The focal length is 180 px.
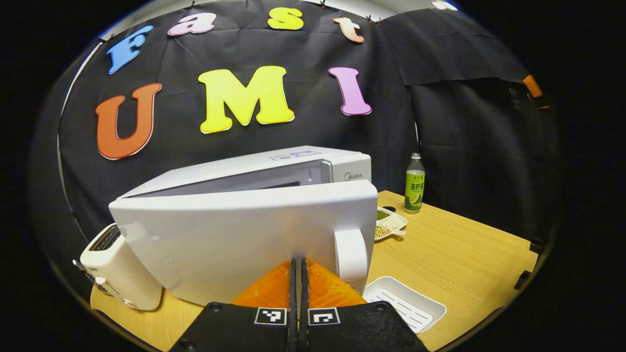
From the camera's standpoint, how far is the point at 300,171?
246 millimetres

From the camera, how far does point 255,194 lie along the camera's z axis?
5.13 inches

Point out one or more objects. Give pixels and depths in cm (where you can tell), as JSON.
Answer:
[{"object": "wooden tabletop", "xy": [451, 254]}, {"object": "microwave oven", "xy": [260, 204], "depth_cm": 12.0}]

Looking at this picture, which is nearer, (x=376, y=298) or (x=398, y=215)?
(x=376, y=298)

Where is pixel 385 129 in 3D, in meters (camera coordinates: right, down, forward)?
(0.353, -0.259, 0.798)

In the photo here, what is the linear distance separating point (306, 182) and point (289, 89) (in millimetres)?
555

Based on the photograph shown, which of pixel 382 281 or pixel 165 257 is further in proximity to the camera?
pixel 382 281

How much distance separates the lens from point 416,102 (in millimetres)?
790

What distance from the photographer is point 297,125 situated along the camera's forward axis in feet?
2.18

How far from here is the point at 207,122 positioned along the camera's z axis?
0.50 metres

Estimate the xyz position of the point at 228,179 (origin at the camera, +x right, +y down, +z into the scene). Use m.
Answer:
(-0.104, 0.004, 0.204)

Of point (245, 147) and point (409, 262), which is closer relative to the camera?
point (409, 262)

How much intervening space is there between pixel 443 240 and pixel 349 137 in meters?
0.58

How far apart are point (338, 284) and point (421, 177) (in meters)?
0.46

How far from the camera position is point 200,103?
0.48m

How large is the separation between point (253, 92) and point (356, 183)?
609 mm

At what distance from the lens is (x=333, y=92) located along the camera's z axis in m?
0.70

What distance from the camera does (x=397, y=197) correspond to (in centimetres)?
62.1
